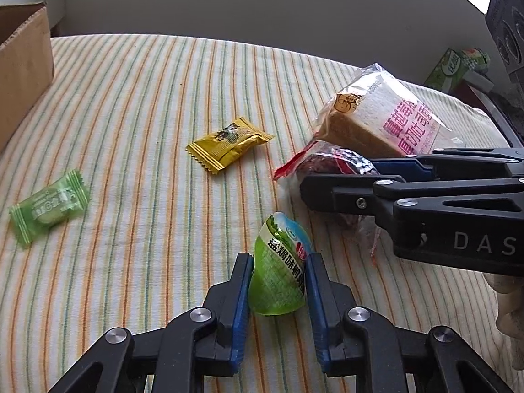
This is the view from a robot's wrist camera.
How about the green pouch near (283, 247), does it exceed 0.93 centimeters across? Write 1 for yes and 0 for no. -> 1
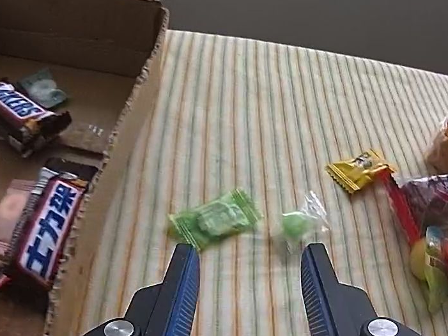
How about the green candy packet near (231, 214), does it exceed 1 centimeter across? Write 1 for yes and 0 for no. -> 1
